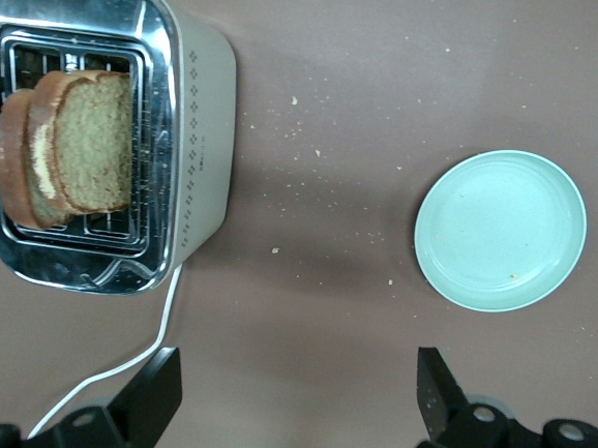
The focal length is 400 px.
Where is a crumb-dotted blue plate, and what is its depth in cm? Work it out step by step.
Location: (501, 228)
Opposite edges: (415, 230), (586, 230)
Span in pixels = 586 - 415 = 171 px
True span ≈ 20.2 cm
Depth = focal length * true span / span in pixels = 400 * 20.2 / 171 = 47.3 cm
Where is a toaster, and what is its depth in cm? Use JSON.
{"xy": [59, 19], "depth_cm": 28.2}
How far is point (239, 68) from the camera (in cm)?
46.1
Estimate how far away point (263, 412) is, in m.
0.570
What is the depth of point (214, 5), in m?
0.446
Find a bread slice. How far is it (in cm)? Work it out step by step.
Location: (80, 122)
Opposite edges: (80, 71), (80, 213)
Span in pixels = 213 - 71 = 142 px
True span ≈ 9.9 cm
Depth = focal length * true span / span in pixels = 400 * 9.9 / 142 = 27.9 cm
